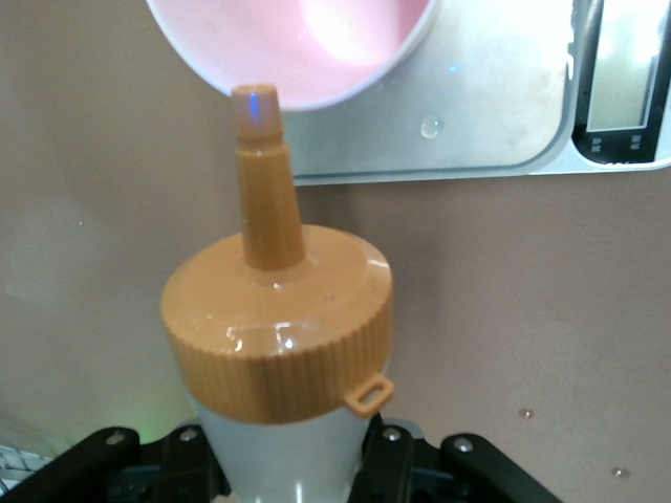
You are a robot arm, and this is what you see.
what is distance of the whitish squeeze bottle at (x=279, y=345) to the camera
No need to be exact.
68 millimeters
The point at (x=243, y=479) vs the point at (x=628, y=125): is the first one nearer the camera? Write 1 for yes and 0 for no.
1
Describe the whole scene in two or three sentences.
A black gripper is around a whitish bottle with a shiny orange-tan ribbed cap and a tapered nozzle, above a brownish surface. Behind it, a pale pink-and-white container rests on a silver scale-like device with a dark-edged display. A few clear droplets are scattered on the surface and on the device.
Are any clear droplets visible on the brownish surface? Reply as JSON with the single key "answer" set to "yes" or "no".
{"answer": "yes"}
quick check: the point at (x=208, y=253) or the point at (x=146, y=250) closer to cam?
The point at (x=208, y=253)
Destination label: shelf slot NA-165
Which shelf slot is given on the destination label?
The label gives shelf slot NA-165.
